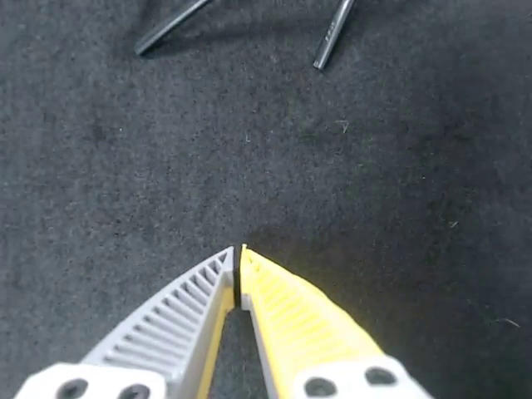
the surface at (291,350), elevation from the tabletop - 48 millimeters.
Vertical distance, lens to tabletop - 133 millimeters.
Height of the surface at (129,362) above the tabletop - 50 millimeters.
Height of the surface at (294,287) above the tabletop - 30 millimeters.
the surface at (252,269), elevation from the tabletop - 19 millimeters.
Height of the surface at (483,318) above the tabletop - 0 millimeters.
